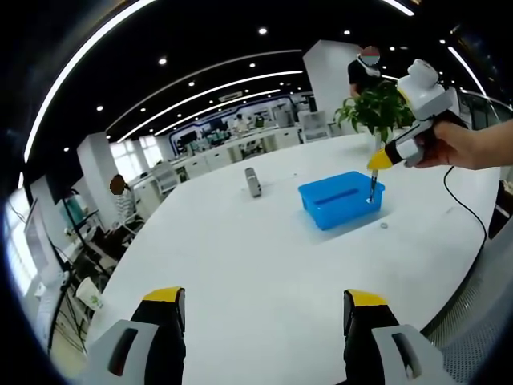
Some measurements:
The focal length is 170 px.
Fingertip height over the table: 11.0 cm
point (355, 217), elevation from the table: 0.0 cm
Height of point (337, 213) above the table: 3.0 cm
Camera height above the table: 21.6 cm
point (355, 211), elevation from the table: 1.9 cm
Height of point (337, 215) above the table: 2.6 cm
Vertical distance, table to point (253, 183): 4.5 cm
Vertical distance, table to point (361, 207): 2.3 cm
